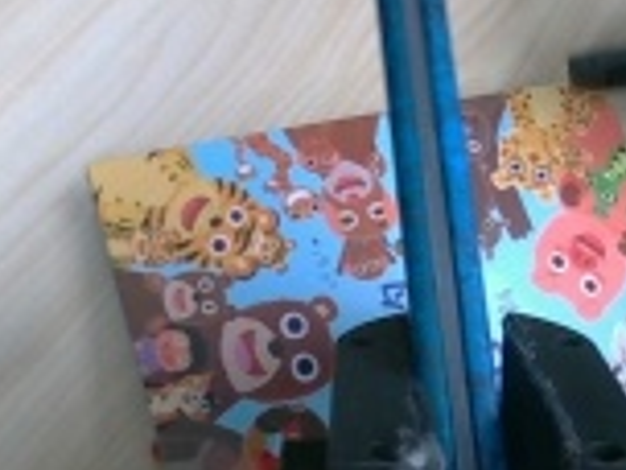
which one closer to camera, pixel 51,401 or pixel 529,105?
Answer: Pixel 51,401.
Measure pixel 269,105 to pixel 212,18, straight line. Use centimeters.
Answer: 5.3 centimetres.
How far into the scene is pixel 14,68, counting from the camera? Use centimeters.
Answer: 42.7 centimetres.
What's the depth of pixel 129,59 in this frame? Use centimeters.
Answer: 44.1 centimetres.
